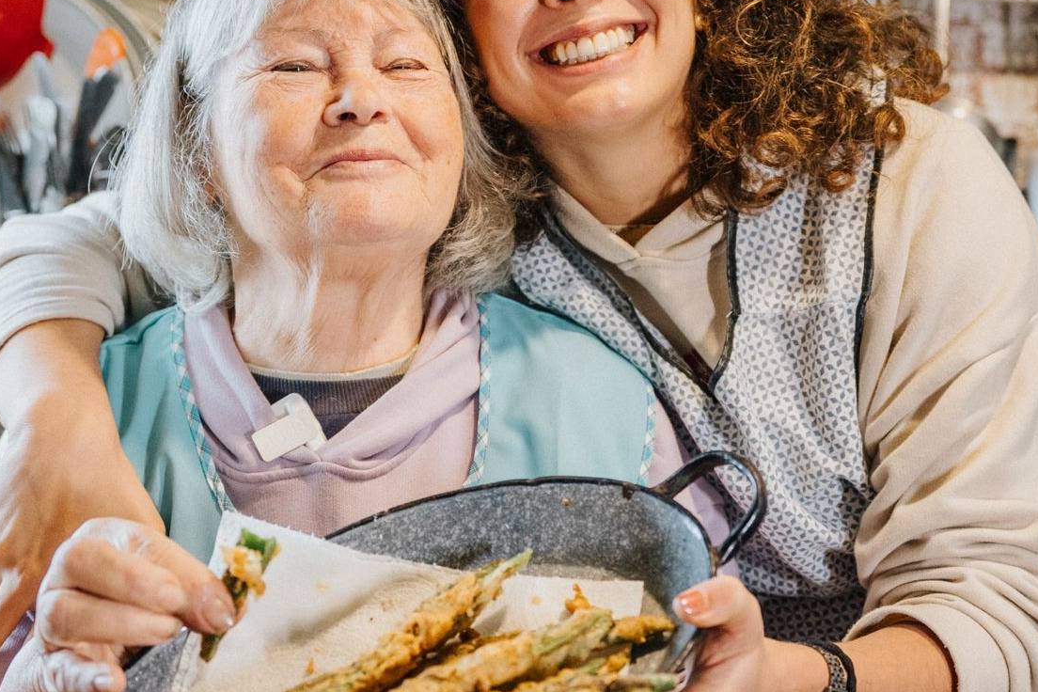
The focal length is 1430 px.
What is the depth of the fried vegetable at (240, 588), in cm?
84.7
